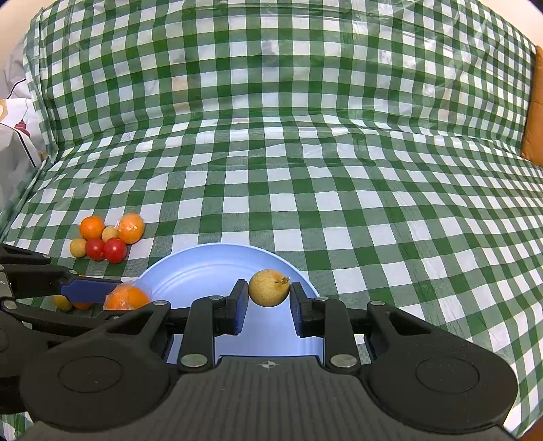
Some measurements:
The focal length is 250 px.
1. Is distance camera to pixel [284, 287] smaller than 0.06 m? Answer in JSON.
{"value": false}
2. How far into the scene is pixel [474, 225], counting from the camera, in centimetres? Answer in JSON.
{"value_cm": 30.9}
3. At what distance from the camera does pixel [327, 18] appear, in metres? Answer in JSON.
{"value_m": 0.366}
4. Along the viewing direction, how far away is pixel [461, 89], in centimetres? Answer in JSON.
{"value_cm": 42.5}
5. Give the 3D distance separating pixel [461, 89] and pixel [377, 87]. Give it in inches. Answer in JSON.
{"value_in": 9.9}
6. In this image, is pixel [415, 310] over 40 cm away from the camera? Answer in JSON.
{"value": false}
